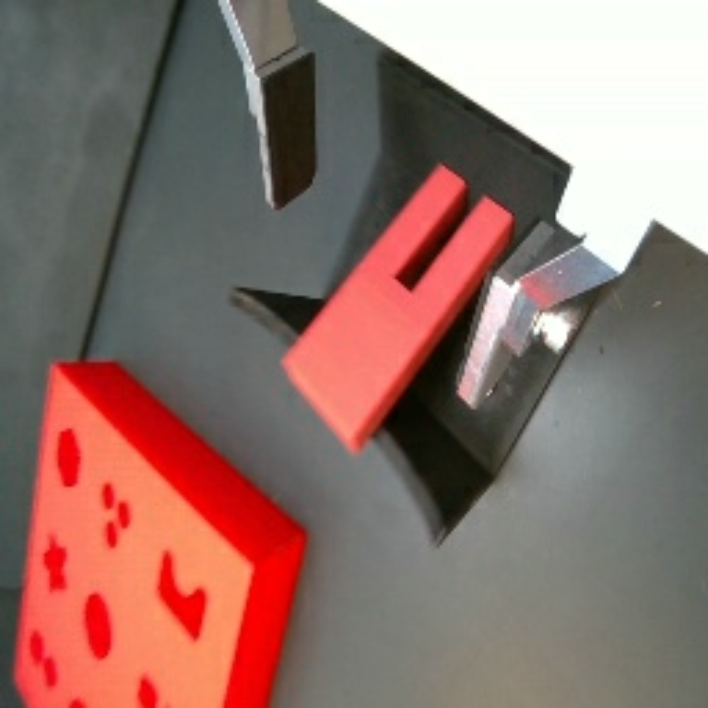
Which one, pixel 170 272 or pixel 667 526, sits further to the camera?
pixel 170 272

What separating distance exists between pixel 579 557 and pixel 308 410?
6.09 inches

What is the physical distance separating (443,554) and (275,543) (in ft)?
0.314

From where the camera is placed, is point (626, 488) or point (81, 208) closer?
point (626, 488)

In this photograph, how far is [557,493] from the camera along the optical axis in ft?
0.639

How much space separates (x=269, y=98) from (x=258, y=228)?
14.5 centimetres

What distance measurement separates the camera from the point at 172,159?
33.4 cm

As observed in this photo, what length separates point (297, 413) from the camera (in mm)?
273

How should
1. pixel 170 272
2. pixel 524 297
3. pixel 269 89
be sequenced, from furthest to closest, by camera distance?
1. pixel 170 272
2. pixel 269 89
3. pixel 524 297

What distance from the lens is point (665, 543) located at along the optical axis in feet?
0.571

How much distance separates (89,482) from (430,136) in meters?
0.290

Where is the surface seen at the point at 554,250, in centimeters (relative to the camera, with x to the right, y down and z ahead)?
(4.8, -1.8, 9.9)

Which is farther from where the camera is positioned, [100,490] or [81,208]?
[81,208]

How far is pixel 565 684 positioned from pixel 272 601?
156 mm

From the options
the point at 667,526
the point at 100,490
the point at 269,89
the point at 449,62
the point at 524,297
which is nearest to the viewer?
the point at 449,62

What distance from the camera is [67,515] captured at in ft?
1.081

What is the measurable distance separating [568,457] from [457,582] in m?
0.073

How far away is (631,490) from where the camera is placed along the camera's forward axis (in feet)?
0.589

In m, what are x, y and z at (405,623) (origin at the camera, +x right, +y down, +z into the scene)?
(0.032, 0.110, 0.236)

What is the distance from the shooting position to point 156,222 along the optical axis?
1.137 ft

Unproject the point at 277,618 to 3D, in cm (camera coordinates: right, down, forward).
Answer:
(-4.2, 12.2, 26.8)

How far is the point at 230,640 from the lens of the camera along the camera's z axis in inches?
9.32

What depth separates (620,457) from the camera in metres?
0.182
